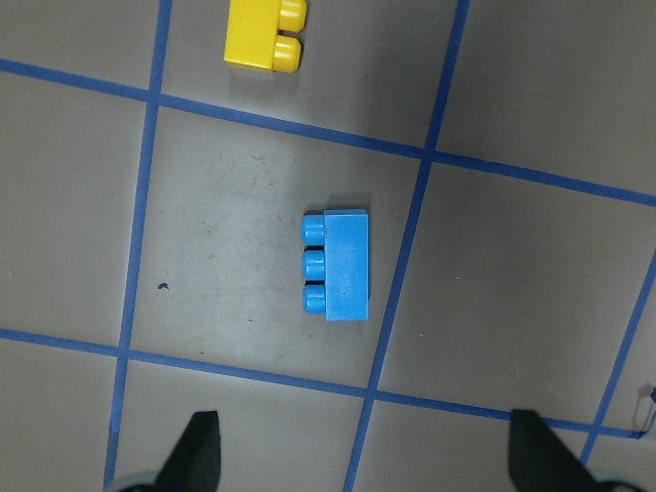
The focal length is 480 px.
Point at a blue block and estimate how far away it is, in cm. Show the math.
Location: (335, 269)
Opposite edges: (335, 210), (335, 320)
Span in pixels = 320 − 210 = 110 px
Real span ≈ 9.7 cm
Distance = focal length × real span ÷ span in pixels = 480 × 9.7 ÷ 110 = 42.3 cm
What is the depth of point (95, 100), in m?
0.40
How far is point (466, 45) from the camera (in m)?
0.40
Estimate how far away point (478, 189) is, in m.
0.43
